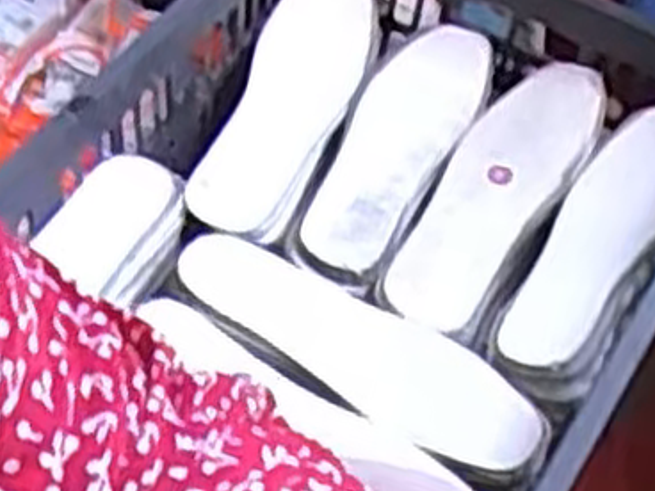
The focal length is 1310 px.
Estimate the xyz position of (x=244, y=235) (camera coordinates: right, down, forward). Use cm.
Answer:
(-5.0, -0.6, 78.3)

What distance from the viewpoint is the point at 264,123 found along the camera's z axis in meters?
0.862

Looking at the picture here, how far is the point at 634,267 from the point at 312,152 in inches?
8.36

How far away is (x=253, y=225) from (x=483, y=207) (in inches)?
5.83

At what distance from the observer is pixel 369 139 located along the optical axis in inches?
33.74

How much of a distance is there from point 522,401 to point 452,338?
0.056m

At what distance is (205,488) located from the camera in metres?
0.313

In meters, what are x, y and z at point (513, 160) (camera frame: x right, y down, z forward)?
(0.118, -0.054, 0.848)

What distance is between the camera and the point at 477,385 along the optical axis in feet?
2.407

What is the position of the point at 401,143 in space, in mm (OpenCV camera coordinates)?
(47, -66, 855)

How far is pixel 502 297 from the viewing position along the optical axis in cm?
77.3

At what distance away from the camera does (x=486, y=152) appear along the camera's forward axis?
2.807 ft

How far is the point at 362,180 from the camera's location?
2.727ft

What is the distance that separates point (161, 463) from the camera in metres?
0.311

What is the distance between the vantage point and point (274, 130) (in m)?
0.858
